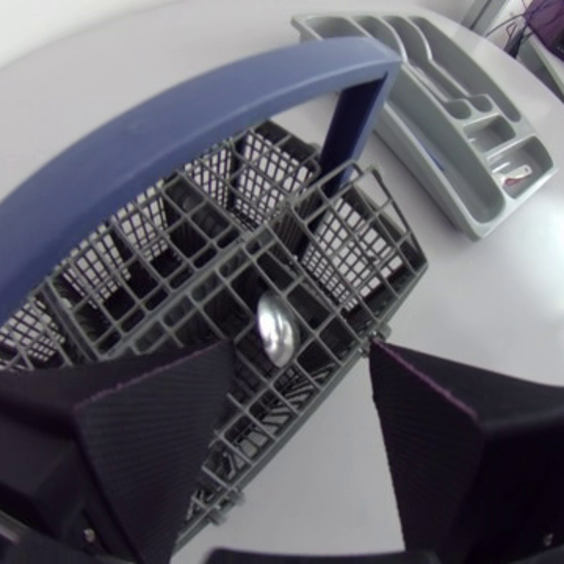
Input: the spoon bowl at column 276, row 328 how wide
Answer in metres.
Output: 0.017 metres
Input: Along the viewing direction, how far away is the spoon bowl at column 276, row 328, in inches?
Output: 5.5 inches
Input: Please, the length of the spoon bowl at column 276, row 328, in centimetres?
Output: 3.1 centimetres
